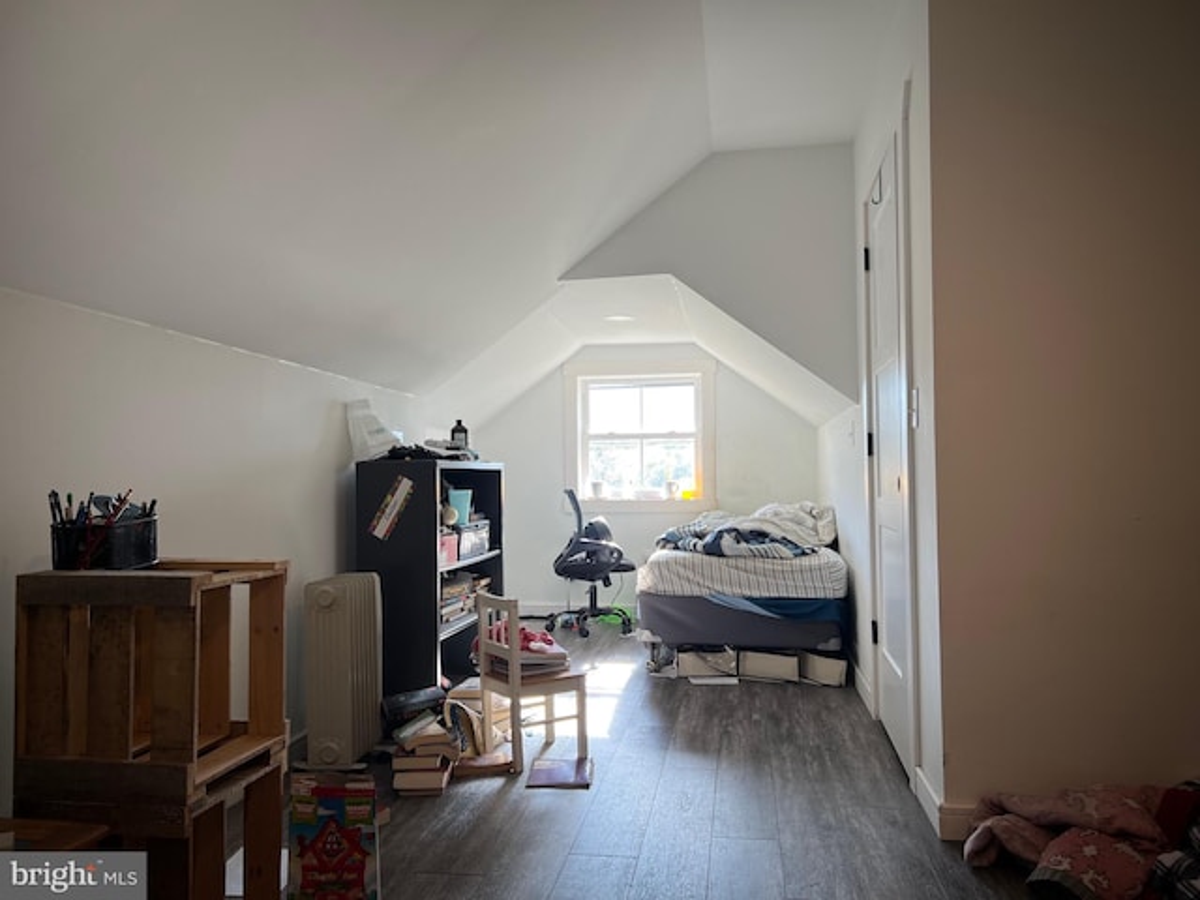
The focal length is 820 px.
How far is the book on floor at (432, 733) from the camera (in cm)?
280.9
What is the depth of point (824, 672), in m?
4.098
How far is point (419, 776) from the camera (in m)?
2.732
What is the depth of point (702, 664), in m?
4.250
